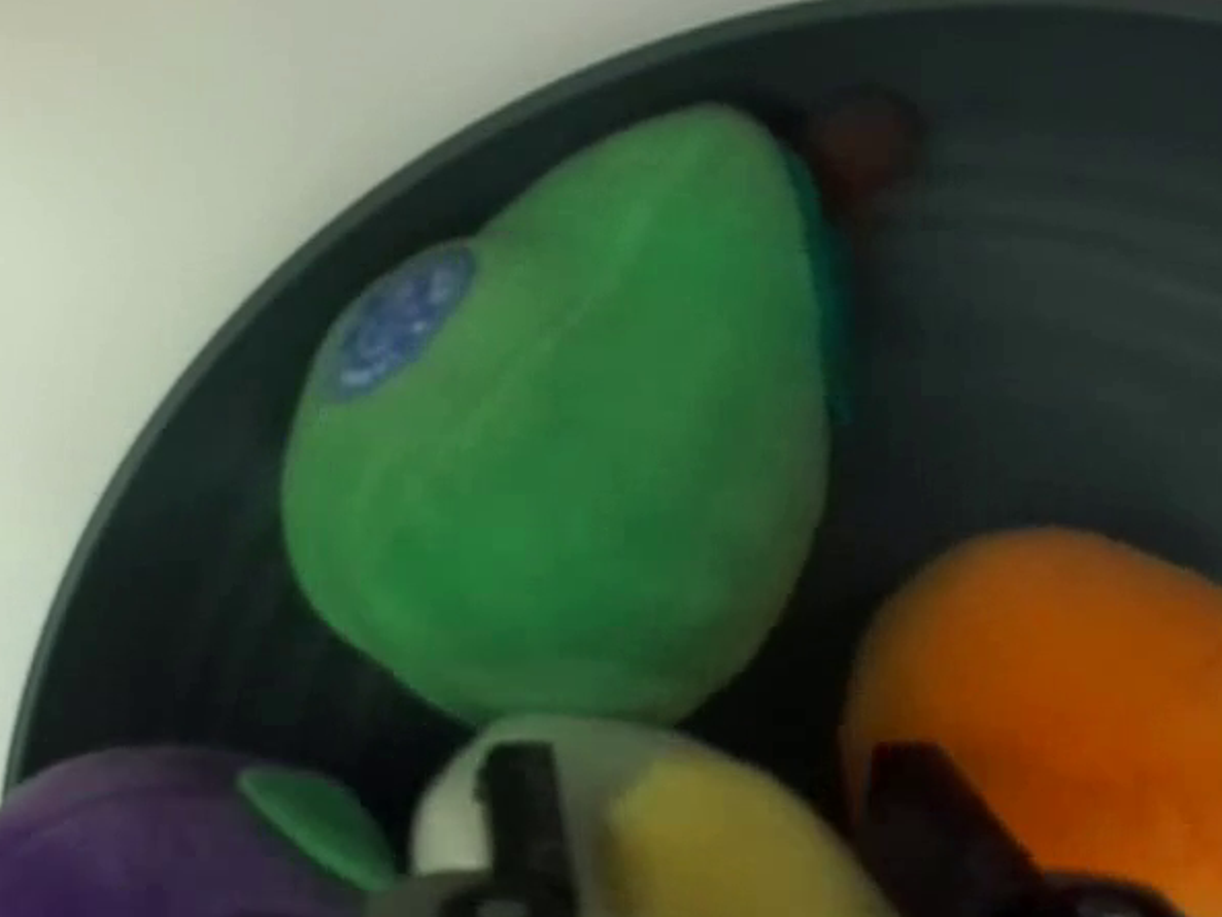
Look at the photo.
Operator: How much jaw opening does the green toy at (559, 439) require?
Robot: 6.2 cm
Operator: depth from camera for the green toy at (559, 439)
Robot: 16.3 cm
